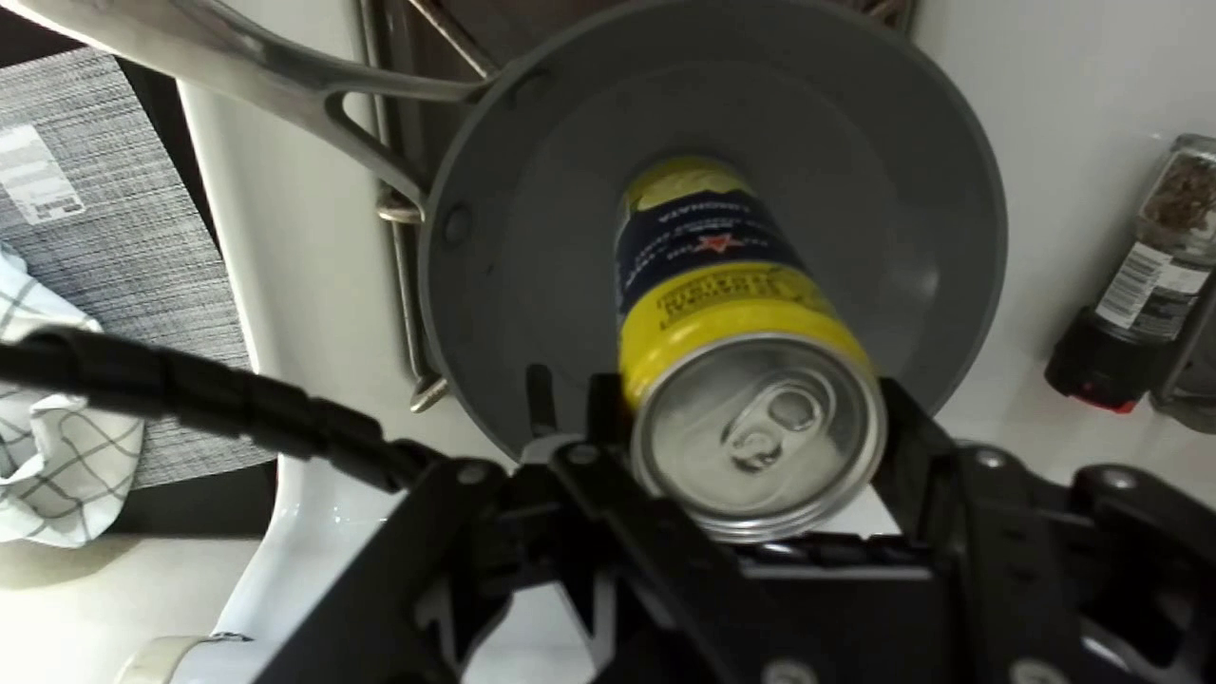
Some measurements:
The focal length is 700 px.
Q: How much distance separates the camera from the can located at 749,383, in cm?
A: Somewhere near 14.9 cm.
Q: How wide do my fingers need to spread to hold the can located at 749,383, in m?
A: I'd say 0.052 m.
